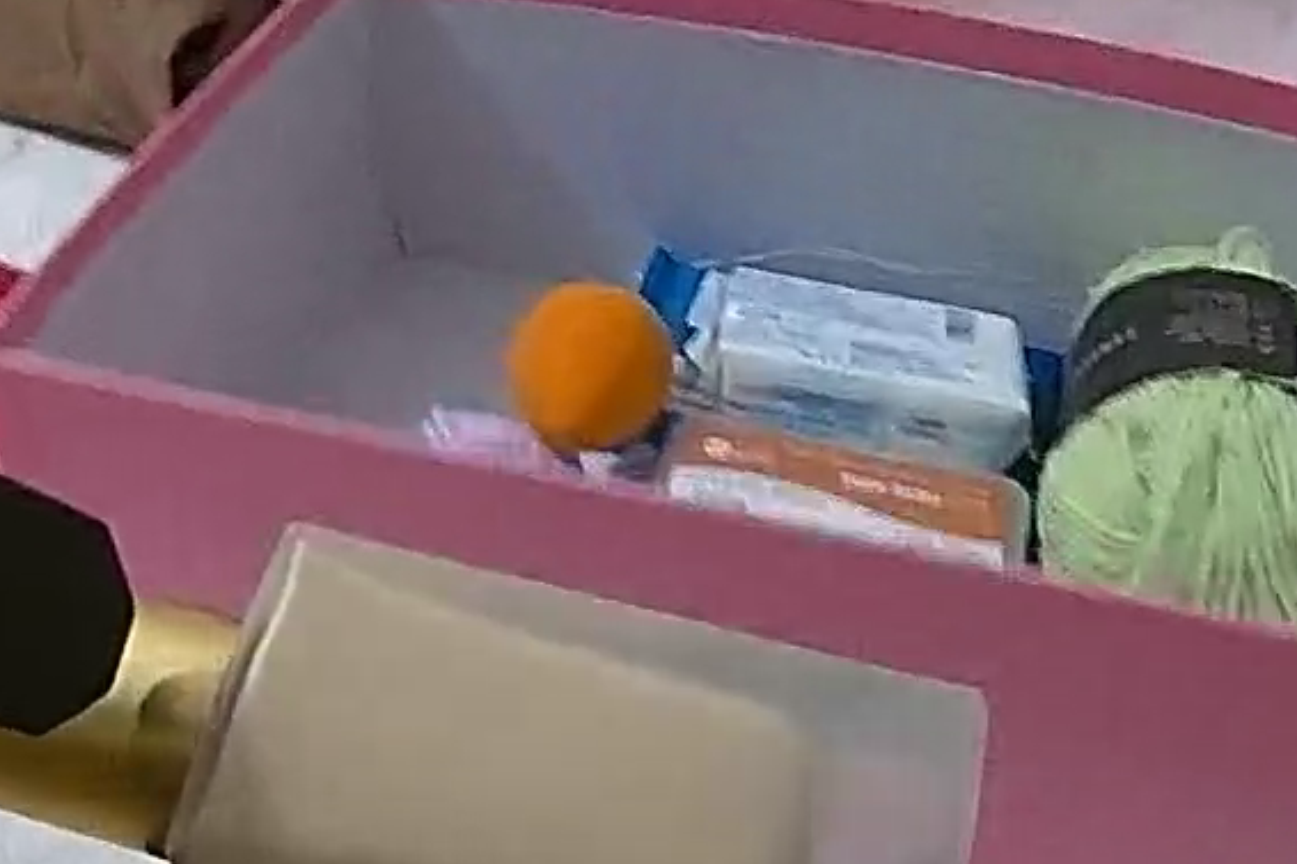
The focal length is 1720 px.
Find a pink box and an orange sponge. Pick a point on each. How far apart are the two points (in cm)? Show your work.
Pink box: at (312, 264), depth: about 47.1 cm
Orange sponge: at (592, 356), depth: about 40.7 cm
Offset across the image: about 8.2 cm
Depth offset = 47.1 - 40.7 = 6.4 cm
Total distance = sqrt(offset across the image^2 + depth offset^2) = sqrt(8.2^2 + 6.4^2) = 10.4 cm
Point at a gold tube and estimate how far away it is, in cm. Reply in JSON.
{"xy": [108, 771], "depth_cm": 13.8}
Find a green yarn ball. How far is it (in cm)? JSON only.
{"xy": [1217, 491], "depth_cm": 35.4}
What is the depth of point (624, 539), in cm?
28.9
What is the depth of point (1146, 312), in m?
0.393
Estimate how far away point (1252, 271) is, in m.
0.392
